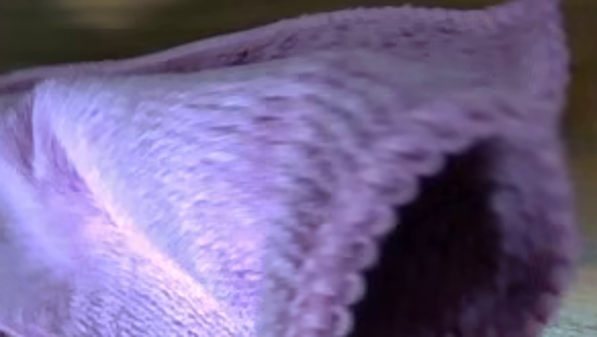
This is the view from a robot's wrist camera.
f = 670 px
I'd like the distance from the camera to the spot at pixel column 581, row 178. 5.7 in
Depth comparison between the spot at pixel column 579, row 50 and the spot at pixel column 164, row 58: which is farther? the spot at pixel column 164, row 58
Which is nearer to the camera, would you say: the spot at pixel column 573, row 50 or the spot at pixel column 268, row 33? the spot at pixel column 573, row 50
What's the distance from my viewpoint to the spot at pixel column 201, row 62? 7.0 in
Tell me the distance from the viewpoint to the spot at pixel column 452, row 27. 5.8 in
Distance from the spot at pixel column 164, row 58 to the spot at pixel column 452, row 27? 3.2 in
